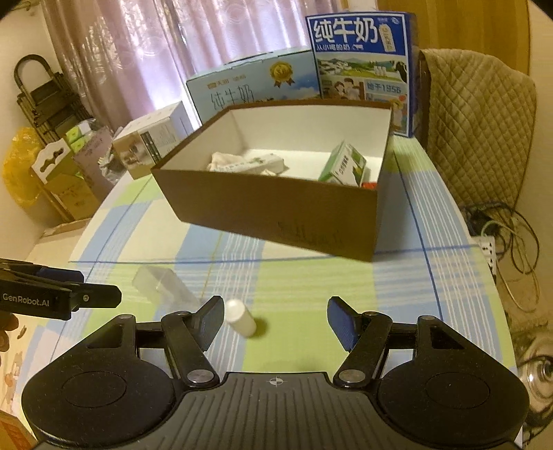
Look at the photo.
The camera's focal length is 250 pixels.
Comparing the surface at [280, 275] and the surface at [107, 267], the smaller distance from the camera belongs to the surface at [280, 275].
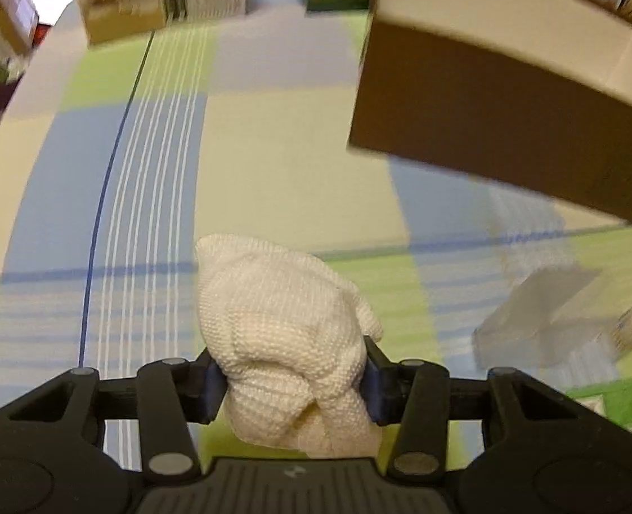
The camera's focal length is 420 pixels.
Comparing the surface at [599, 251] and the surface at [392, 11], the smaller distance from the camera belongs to the surface at [599, 251].
